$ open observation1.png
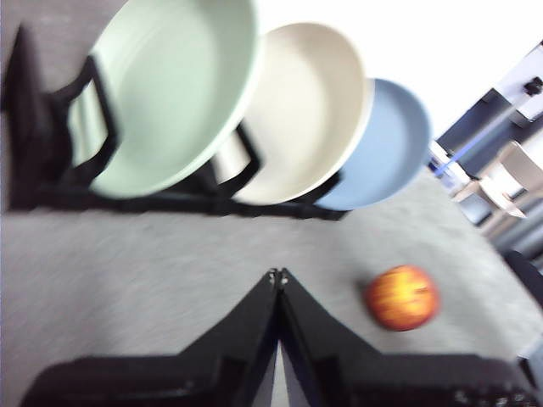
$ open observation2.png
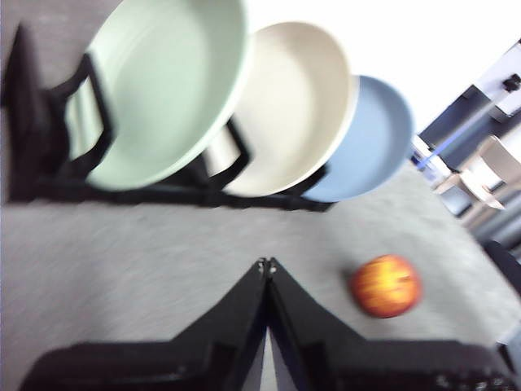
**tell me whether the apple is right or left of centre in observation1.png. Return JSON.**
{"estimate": "right"}

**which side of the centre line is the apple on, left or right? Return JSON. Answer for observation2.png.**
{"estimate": "right"}

